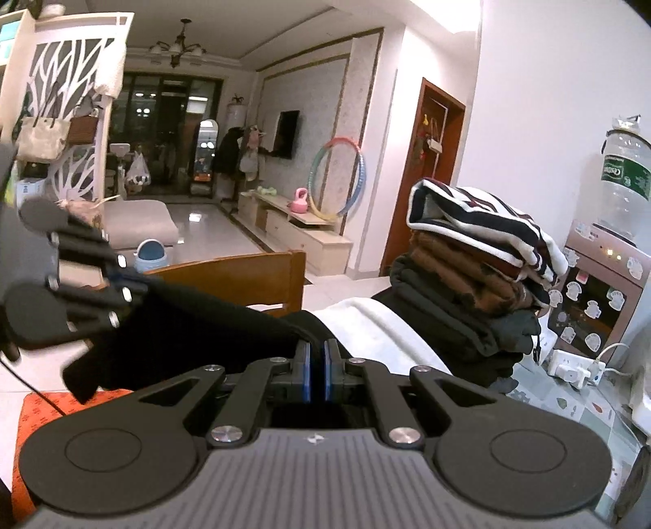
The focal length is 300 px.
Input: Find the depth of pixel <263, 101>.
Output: 165.2 inches
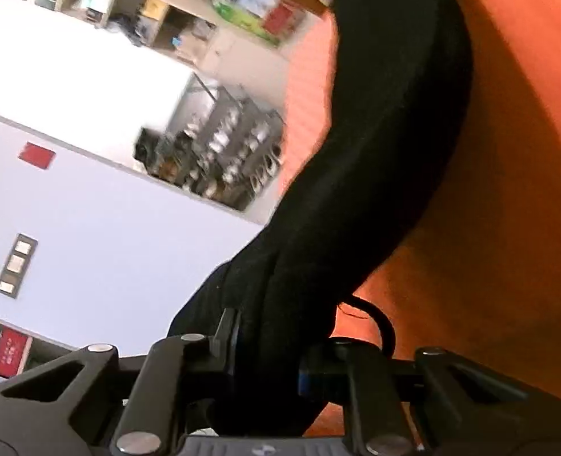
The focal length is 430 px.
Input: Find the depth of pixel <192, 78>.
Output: 111.9 inches
